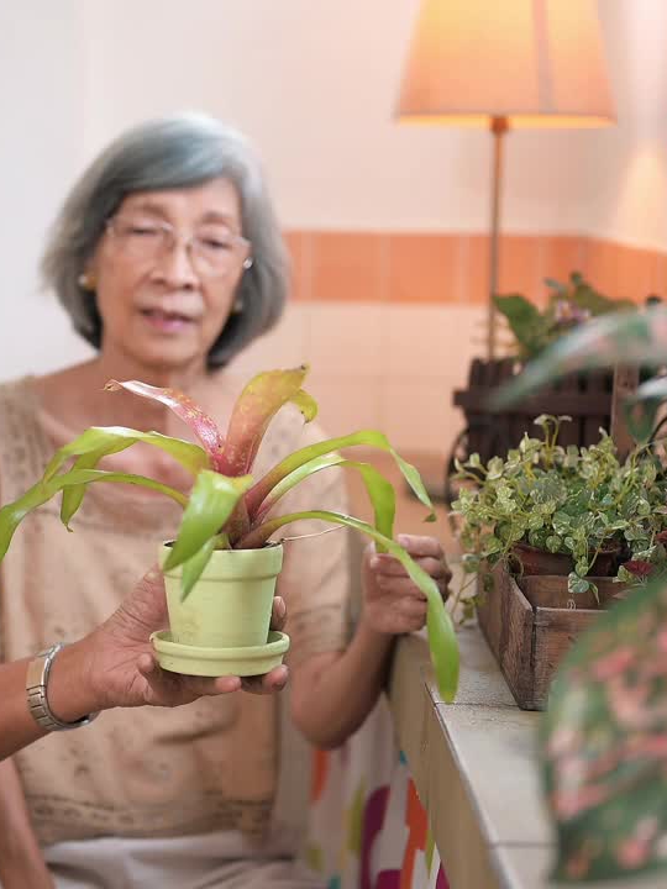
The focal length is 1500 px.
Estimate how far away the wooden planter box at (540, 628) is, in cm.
120.4
